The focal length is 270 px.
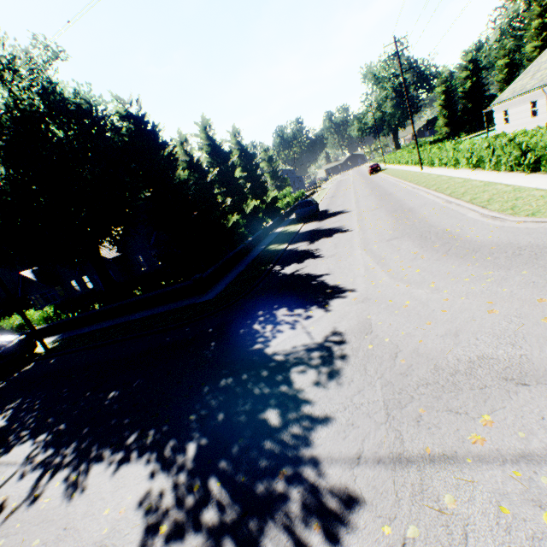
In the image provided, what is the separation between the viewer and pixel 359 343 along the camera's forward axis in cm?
562

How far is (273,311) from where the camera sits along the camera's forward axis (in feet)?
28.5

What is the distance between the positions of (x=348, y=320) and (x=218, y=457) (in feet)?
13.0

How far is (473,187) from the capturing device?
44.5 ft

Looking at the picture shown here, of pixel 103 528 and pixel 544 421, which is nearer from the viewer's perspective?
pixel 544 421

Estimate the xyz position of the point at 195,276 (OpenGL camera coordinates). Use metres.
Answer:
(-3.94, -0.15, -13.77)

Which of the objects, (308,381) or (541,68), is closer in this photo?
(308,381)

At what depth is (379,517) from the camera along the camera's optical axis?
9.29ft

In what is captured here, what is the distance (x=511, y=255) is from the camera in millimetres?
6570

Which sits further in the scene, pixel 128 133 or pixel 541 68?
pixel 541 68

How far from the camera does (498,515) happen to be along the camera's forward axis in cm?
252

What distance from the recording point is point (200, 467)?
165 inches

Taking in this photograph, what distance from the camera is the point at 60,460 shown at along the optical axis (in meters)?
5.66

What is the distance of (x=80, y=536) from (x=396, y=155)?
51.3m

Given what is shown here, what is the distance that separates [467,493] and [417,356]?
216 centimetres

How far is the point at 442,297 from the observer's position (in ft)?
19.7

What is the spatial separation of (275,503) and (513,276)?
6253mm

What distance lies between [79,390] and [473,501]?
10.1 meters

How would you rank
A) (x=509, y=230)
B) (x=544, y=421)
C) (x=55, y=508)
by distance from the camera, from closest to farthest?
(x=544, y=421), (x=55, y=508), (x=509, y=230)

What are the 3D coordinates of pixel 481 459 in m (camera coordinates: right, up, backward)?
(2.26, -2.02, -2.98)

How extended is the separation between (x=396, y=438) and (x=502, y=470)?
1.06 meters

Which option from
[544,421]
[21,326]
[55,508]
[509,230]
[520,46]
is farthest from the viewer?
[520,46]

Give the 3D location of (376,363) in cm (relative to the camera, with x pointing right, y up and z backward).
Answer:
(185, -162, -491)
